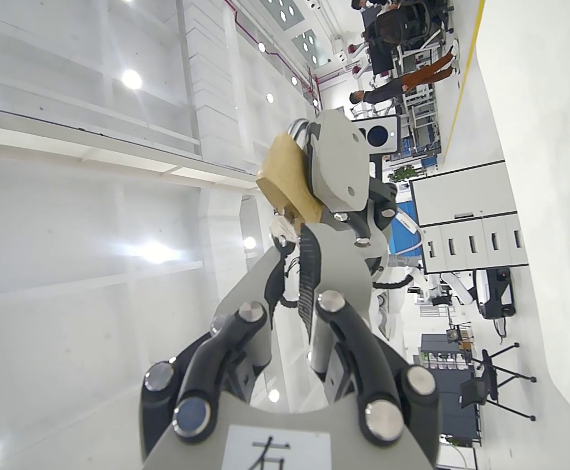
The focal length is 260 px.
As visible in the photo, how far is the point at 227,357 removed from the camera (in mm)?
73

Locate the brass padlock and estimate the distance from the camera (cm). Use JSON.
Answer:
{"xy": [284, 182], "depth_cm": 13.1}

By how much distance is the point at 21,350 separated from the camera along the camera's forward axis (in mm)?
2596

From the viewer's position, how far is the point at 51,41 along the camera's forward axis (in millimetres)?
2726

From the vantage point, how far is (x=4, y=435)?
235.4 centimetres

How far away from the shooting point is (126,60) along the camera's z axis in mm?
3313

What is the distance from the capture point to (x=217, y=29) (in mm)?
3865

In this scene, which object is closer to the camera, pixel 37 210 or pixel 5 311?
pixel 5 311

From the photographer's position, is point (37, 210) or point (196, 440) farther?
point (37, 210)

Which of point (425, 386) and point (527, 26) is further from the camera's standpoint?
point (527, 26)

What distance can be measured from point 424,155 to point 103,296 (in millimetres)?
5731

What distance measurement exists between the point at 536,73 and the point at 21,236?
4.092m

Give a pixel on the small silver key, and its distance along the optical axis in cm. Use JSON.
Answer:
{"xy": [281, 228], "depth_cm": 13.9}

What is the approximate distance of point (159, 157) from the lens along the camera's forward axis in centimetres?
332.6

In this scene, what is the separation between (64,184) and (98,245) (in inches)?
33.32

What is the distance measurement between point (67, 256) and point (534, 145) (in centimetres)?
404.6

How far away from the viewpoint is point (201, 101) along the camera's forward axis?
12.307ft

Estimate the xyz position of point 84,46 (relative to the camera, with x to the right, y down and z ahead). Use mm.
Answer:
(-2447, -2312, 2969)

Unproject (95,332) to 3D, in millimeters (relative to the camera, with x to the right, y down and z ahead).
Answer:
(-2395, 1232, 3138)
